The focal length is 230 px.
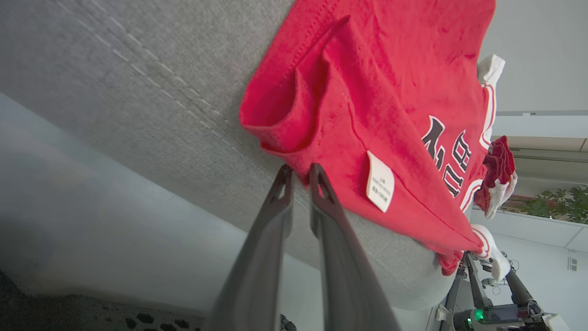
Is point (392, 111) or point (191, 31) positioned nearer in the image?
point (191, 31)

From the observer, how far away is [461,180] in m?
0.272

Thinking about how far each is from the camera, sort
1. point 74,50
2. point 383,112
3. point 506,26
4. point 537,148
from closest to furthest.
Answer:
point 74,50, point 383,112, point 506,26, point 537,148

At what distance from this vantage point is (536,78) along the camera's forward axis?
0.632 meters

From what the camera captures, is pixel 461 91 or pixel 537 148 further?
pixel 537 148

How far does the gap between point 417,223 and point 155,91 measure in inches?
8.09

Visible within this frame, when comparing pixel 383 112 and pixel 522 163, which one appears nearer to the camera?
pixel 383 112

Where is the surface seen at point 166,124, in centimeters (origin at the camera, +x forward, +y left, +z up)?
(10.0, 5.7, 1.6)

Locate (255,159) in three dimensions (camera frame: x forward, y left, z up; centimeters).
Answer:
(12.2, 2.1, 0.0)

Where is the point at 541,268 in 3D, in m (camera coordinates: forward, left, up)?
(2.277, -2.697, -1.179)

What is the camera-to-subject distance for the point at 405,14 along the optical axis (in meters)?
0.127

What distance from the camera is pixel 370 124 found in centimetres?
13.3

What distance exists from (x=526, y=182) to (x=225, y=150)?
4.585 metres

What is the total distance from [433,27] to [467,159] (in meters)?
0.189

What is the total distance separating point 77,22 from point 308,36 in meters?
0.085

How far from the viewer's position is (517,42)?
1.910 feet

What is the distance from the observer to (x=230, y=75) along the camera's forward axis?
9.6 cm

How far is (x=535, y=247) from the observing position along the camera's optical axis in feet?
8.152

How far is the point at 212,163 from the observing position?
11.8 centimetres

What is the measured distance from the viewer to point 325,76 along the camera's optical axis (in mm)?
108

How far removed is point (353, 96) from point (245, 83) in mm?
58

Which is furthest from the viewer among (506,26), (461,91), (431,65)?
(506,26)

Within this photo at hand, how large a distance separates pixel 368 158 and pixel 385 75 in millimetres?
51
